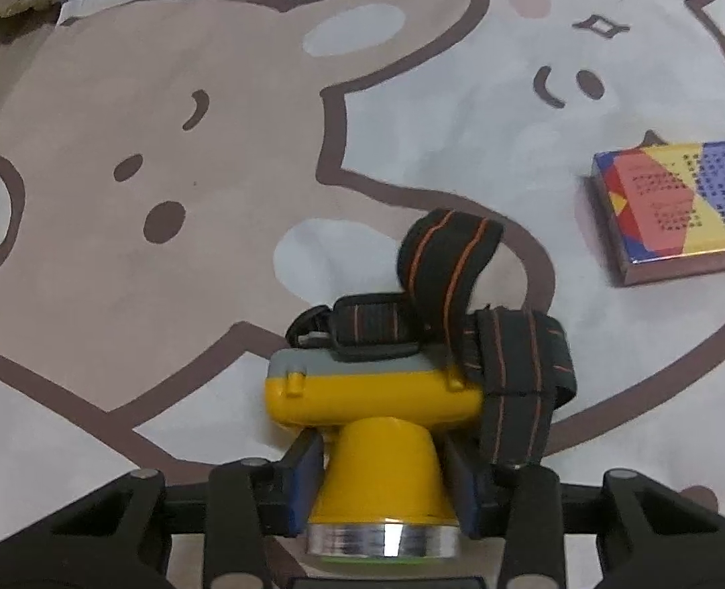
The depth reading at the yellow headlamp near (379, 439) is 5.3 in.
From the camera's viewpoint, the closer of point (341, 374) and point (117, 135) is point (341, 374).
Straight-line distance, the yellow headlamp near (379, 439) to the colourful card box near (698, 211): 6.4 in.
